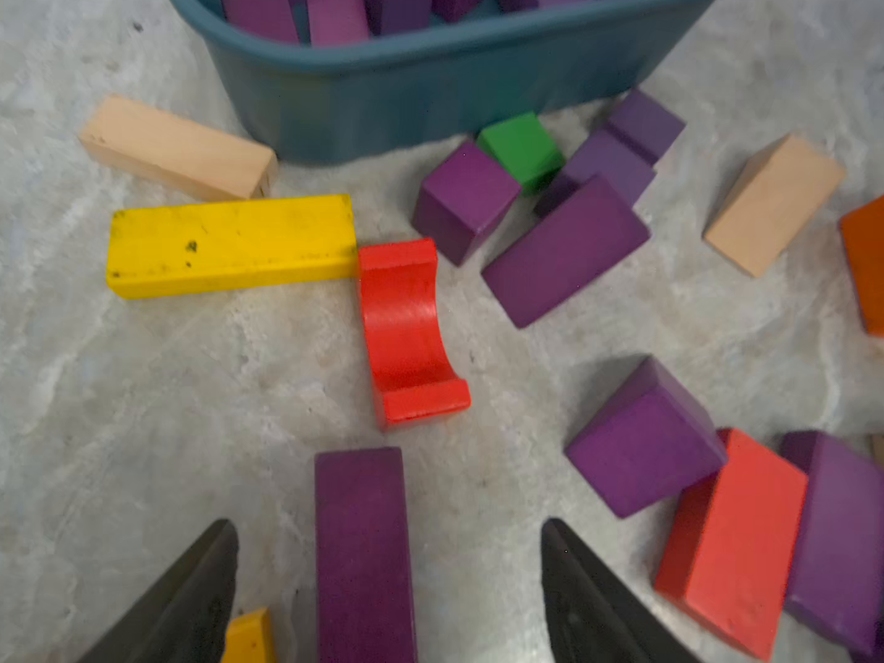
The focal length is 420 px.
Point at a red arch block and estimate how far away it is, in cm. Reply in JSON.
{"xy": [406, 333], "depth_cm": 15.0}
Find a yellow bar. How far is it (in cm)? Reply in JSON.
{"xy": [230, 246], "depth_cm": 15.4}
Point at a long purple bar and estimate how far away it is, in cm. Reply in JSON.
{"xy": [362, 563], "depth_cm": 12.3}
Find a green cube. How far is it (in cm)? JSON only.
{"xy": [521, 149], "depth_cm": 18.3}
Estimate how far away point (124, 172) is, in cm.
17.8
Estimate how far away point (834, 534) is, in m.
0.140
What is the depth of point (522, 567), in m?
0.140
